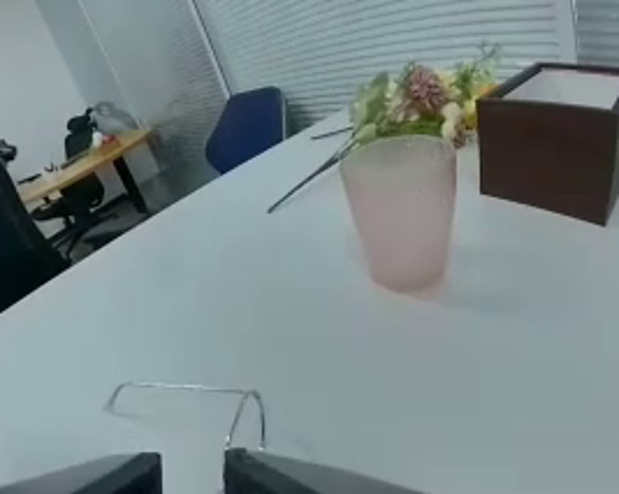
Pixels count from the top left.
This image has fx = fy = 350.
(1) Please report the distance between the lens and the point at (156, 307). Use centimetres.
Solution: The camera is 32.1 centimetres from the point at (156, 307).
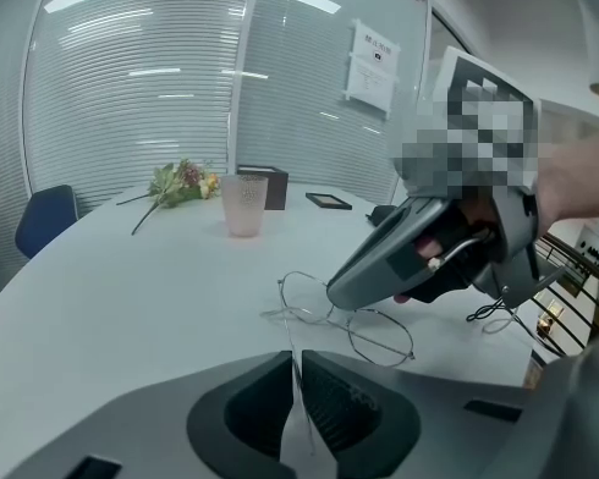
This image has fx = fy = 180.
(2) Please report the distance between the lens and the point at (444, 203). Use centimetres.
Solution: The camera is 8.0 centimetres from the point at (444, 203).
